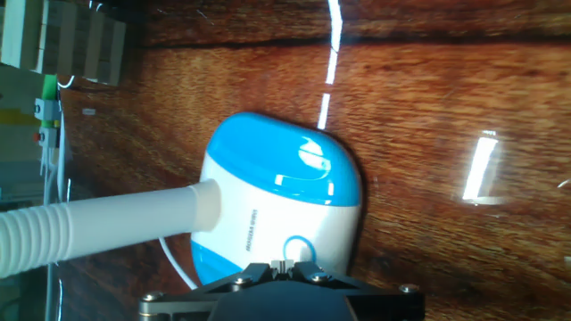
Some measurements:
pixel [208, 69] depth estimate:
15.7in.
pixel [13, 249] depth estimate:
8.8in.
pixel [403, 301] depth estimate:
4.7in.
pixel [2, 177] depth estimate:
60.5in.
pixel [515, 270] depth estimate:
9.4in.
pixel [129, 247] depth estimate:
19.2in.
